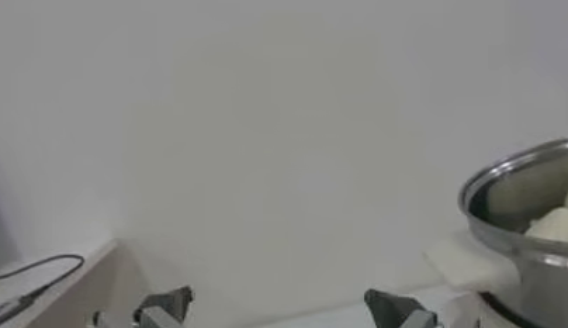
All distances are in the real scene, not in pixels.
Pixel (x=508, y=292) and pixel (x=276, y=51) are eighteen inches apart.
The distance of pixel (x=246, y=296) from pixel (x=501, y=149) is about seventeen inches.
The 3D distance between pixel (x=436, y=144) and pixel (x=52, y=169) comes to twenty-three inches.
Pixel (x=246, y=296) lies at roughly twenty-nine inches from the camera.
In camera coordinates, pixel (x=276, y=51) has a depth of twenty-six inches.
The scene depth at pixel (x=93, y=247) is twenty-seven inches.
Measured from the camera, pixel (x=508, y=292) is thirteen inches away.
